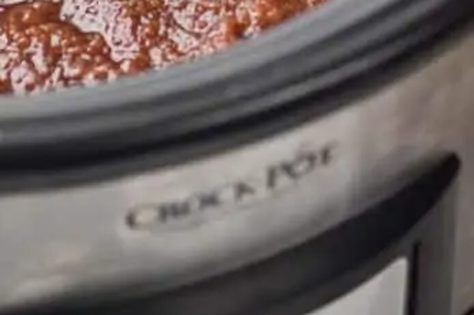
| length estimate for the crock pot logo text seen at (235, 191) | 5.1 cm |
